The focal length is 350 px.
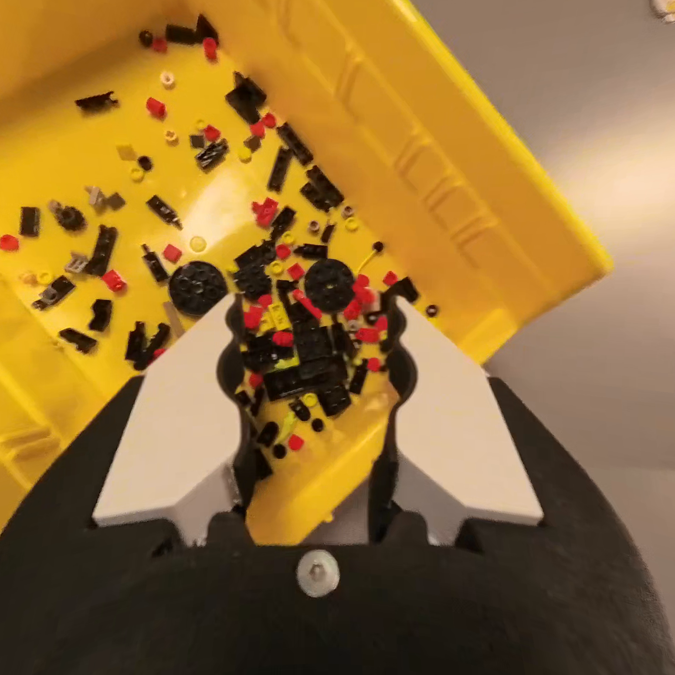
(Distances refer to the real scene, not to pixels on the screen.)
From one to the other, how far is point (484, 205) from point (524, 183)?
2.0cm

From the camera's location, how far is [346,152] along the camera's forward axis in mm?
195

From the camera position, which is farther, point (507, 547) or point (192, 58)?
point (192, 58)

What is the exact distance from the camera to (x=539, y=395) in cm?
24.4

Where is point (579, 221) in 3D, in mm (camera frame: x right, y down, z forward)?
(90, -44, 135)

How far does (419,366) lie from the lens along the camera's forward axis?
0.098 meters

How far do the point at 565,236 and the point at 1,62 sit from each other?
287 millimetres

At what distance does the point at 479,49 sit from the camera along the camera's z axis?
0.262 m

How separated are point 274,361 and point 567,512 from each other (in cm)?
15.6

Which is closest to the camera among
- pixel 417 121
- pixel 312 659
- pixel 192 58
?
pixel 312 659

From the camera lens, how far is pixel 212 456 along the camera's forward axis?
0.070 m

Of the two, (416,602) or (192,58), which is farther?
(192,58)

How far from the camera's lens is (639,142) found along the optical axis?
284 mm

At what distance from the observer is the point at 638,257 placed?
272 mm

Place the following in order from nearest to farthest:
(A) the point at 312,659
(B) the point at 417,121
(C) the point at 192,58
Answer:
(A) the point at 312,659
(B) the point at 417,121
(C) the point at 192,58

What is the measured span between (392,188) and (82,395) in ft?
0.628

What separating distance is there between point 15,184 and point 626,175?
410mm

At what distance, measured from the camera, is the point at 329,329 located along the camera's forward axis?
0.209 m

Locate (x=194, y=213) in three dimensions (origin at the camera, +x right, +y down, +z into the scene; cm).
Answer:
(-8.5, -7.3, 20.3)

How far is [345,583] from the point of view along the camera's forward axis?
50 mm

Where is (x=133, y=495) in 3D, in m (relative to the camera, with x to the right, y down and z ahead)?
(-0.037, 0.029, 0.062)

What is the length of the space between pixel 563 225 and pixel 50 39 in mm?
273
